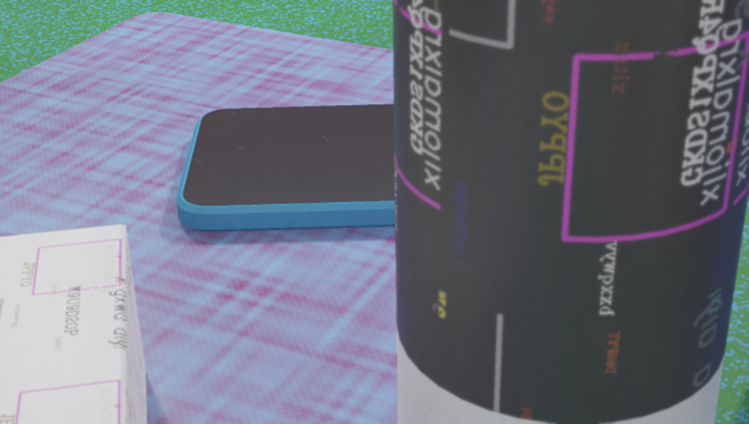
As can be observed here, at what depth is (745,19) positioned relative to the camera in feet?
0.55

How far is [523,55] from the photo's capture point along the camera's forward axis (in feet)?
0.54

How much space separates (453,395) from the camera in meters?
0.20

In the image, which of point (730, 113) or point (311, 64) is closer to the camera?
point (730, 113)

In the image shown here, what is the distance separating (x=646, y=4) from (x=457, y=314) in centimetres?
6.0

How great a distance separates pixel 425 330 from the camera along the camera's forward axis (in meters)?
0.20

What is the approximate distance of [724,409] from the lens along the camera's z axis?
0.26 metres

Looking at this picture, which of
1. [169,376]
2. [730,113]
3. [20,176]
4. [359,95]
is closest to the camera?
[730,113]

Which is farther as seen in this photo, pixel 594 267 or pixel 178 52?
pixel 178 52

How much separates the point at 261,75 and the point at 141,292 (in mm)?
150

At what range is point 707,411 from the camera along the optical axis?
0.680 feet

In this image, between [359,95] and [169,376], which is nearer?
[169,376]

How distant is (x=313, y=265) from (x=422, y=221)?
128 millimetres

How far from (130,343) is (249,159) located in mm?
132

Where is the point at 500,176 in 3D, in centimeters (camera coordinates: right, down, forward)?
(1.9, -0.5, 17.5)

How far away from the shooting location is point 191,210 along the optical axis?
330 millimetres

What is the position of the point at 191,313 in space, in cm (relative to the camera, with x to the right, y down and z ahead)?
(-4.6, 2.5, 29.7)

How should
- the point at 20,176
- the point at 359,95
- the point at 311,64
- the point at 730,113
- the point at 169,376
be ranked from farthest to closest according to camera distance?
the point at 311,64, the point at 359,95, the point at 20,176, the point at 169,376, the point at 730,113

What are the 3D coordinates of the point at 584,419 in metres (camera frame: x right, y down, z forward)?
(0.034, 0.034, 0.192)

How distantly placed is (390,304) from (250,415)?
54mm

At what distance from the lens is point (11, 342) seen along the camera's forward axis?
217mm

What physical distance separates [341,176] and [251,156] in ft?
0.10

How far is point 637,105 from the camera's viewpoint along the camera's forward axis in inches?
6.53
